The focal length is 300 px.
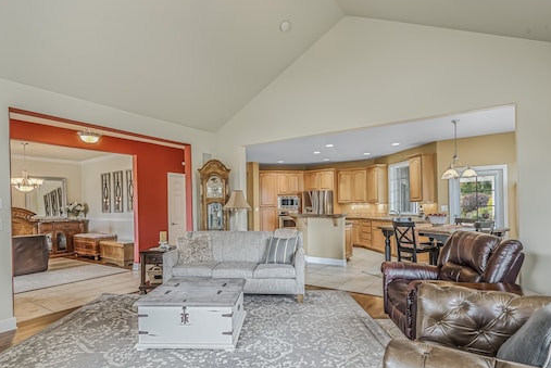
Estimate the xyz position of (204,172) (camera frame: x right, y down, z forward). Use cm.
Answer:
(-134, -21, 576)

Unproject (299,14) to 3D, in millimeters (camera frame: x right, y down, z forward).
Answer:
(319, -2286, 4302)

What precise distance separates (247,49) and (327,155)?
464cm

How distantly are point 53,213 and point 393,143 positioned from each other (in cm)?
923

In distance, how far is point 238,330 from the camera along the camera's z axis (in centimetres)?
275

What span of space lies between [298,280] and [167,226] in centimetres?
414

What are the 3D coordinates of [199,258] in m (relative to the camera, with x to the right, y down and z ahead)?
(-1.06, 1.05, 4.17)

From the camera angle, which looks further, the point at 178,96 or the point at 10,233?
the point at 178,96

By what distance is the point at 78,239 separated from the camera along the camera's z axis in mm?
7497

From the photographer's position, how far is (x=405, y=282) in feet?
9.81

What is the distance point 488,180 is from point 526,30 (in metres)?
3.96

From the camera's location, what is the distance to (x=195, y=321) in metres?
2.55

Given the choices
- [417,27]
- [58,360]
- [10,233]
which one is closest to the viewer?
[58,360]

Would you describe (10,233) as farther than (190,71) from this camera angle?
No

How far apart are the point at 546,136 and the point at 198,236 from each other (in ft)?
14.0

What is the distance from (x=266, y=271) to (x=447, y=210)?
4.70 metres

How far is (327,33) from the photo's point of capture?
4.87 metres

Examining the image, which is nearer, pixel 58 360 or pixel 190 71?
pixel 58 360

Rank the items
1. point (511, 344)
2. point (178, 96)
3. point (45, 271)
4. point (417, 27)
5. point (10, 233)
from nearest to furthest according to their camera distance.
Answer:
point (511, 344) < point (10, 233) < point (417, 27) < point (178, 96) < point (45, 271)

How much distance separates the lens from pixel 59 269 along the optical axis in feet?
20.1

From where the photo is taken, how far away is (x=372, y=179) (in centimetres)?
881

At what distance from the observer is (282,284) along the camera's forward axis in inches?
150

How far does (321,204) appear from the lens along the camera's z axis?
9553 mm
